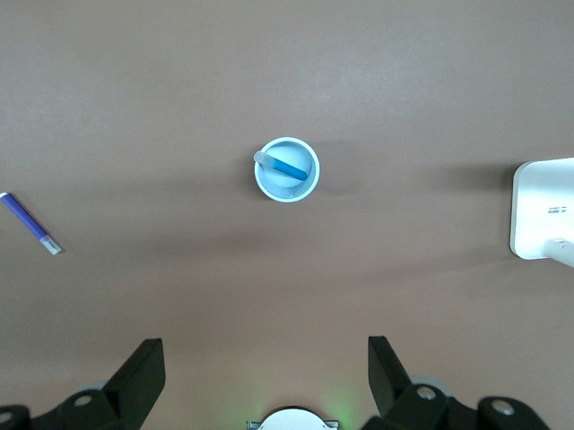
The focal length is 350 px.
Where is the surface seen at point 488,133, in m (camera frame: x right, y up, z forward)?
(0.321, 0.135, 0.556)

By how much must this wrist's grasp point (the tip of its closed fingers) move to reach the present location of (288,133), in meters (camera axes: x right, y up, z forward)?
(0.009, 0.195, 0.398)

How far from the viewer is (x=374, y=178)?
0.58 meters

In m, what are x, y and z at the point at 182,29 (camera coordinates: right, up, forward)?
(-0.162, 0.286, 0.525)

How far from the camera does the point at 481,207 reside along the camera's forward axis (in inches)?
23.10

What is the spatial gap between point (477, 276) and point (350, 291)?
9.03 inches

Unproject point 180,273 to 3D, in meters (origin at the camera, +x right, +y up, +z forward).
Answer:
(-0.196, -0.104, 0.627)

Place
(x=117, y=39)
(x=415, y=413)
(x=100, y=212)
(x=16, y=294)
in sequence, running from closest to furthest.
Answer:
(x=415, y=413), (x=117, y=39), (x=100, y=212), (x=16, y=294)

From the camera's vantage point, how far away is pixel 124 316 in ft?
2.14

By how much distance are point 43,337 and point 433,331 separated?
2.453 ft

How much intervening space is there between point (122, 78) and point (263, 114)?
0.23 metres

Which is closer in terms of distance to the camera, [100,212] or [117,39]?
[117,39]

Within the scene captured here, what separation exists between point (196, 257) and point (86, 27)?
0.40 meters

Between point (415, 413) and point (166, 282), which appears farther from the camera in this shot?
point (166, 282)

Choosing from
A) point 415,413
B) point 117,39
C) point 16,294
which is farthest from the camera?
point 16,294

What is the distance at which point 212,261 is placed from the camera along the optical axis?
62.0 cm

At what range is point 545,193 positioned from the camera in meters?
0.56

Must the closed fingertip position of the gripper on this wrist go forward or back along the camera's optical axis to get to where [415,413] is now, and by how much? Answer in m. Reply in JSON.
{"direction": "back", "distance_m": 0.069}

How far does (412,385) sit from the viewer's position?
0.355 feet

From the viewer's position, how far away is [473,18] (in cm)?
51.4

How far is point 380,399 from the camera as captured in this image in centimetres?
12.9

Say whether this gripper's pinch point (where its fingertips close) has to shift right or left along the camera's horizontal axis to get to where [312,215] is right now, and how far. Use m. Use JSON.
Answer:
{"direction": "right", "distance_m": 0.051}

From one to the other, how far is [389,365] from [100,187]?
59.8 cm

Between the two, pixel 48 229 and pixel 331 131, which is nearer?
pixel 331 131

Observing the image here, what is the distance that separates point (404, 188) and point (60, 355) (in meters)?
0.72

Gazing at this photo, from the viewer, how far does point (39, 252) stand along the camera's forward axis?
62.1 centimetres

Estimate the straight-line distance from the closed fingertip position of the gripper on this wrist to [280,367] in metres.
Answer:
0.56
